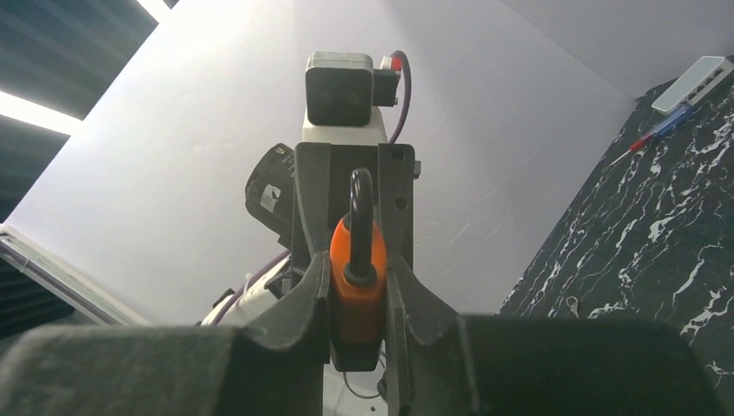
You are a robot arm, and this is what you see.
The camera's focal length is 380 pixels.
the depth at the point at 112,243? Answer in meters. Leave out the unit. 0.790
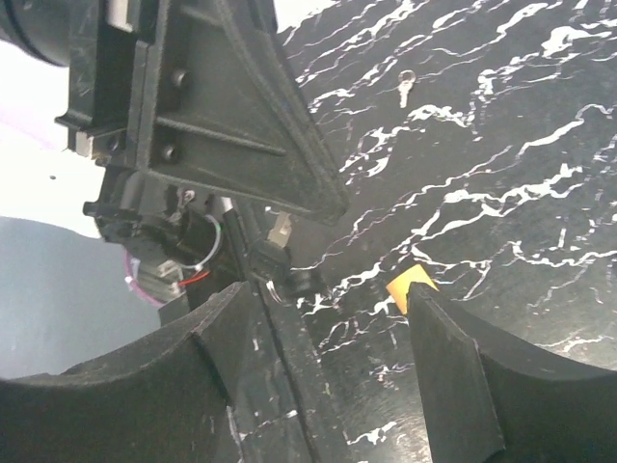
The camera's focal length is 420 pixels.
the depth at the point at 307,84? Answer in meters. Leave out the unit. 0.523
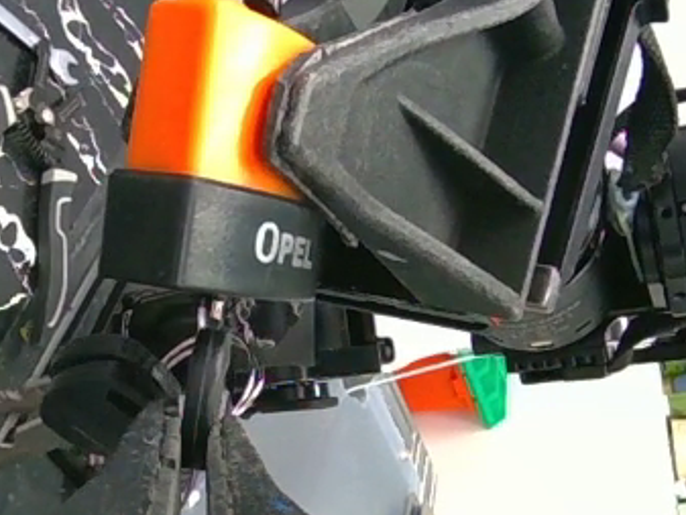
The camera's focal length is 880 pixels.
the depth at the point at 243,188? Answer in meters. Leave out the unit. 0.128
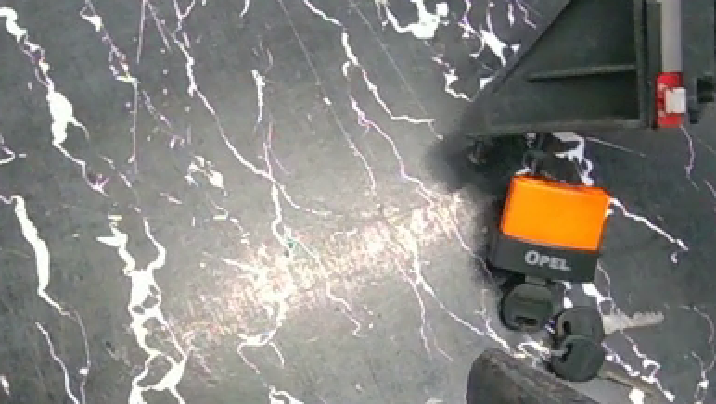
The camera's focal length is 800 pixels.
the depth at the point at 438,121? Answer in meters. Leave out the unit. 0.416
